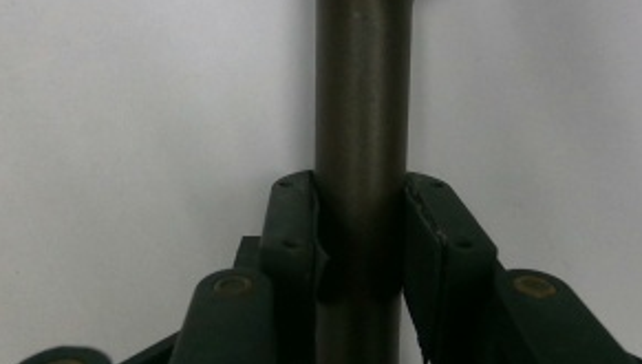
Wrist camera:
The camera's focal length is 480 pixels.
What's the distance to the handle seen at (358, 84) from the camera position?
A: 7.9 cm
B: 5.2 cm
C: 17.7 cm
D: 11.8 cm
A
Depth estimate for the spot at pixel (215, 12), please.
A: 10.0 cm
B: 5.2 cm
A
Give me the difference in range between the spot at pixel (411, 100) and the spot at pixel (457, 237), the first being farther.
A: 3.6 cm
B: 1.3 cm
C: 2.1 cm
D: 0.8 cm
A
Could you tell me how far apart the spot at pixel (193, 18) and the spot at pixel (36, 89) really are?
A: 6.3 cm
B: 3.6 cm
B
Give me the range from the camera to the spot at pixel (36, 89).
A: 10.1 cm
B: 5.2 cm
A
